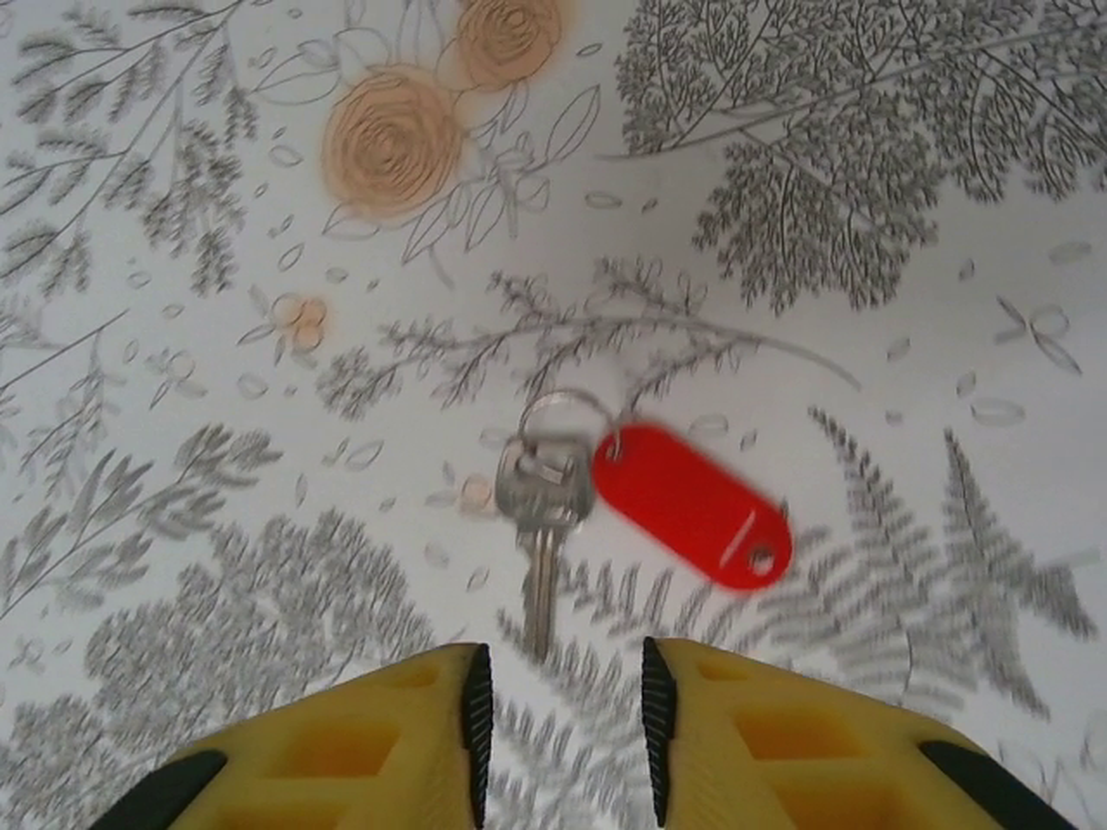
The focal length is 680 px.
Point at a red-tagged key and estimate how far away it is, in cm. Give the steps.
Position in the image: (663, 485)
Opposite edges: (604, 441), (783, 571)
Apparent size = sqrt((783 - 604)^2 + (571 - 441)^2) = 221 px
Real size ≈ 4.9 cm
Depth = focal length * real size / apparent size = 680 * 4.9 / 221 = 15.1 cm
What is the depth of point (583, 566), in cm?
16.2
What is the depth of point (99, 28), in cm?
19.8
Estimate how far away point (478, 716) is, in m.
0.083
